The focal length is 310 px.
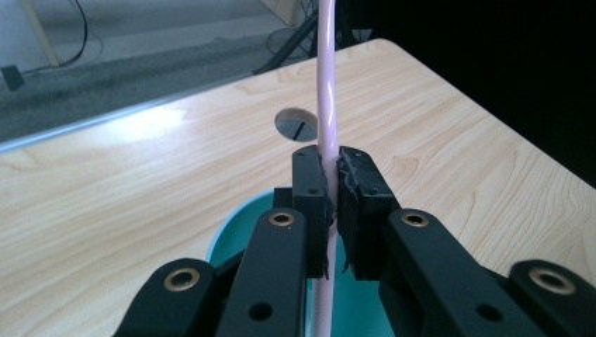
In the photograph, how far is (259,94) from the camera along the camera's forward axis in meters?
0.340

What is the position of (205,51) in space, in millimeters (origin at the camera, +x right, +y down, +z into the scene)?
(-449, -573, 1481)

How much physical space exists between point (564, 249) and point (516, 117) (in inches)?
24.63

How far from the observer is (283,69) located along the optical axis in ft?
1.241

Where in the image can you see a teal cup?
(225, 243)

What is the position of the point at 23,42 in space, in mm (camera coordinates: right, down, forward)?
(-1123, -515, 1239)

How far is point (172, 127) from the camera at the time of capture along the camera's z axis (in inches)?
11.21

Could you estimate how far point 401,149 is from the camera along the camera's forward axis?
0.335 meters

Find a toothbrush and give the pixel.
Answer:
[325, 106]

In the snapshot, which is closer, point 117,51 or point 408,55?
point 408,55

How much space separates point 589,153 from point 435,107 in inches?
21.67

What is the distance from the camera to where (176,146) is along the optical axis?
0.890 feet

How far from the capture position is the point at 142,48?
1.387m

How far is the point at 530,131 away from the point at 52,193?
0.952 metres

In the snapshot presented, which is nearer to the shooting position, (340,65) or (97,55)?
(340,65)

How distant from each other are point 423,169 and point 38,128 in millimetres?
1223

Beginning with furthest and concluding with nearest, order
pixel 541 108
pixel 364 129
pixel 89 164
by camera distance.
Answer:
pixel 541 108 → pixel 364 129 → pixel 89 164

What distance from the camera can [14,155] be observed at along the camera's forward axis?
234 millimetres

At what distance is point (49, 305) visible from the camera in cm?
18.0
